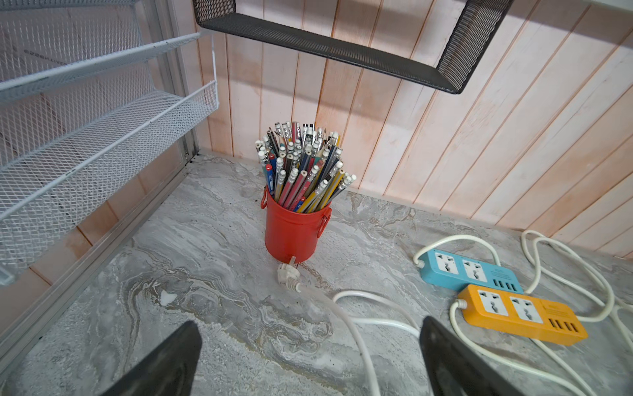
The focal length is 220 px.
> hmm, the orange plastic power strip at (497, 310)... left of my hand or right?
right
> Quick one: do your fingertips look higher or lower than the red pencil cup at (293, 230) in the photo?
Lower.
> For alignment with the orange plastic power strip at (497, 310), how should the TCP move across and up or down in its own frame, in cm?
27.9 to the right / 19.3 down
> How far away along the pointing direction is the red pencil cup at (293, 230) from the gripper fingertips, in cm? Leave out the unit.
19.5
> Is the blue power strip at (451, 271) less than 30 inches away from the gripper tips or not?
Yep.
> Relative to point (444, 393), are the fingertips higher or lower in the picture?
Higher.
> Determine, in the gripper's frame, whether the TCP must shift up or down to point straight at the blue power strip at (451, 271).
down
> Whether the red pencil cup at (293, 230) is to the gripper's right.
Nope.
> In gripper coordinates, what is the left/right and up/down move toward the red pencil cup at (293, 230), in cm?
2.4 to the left / 8.2 down
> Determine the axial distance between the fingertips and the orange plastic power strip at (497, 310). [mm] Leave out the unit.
164
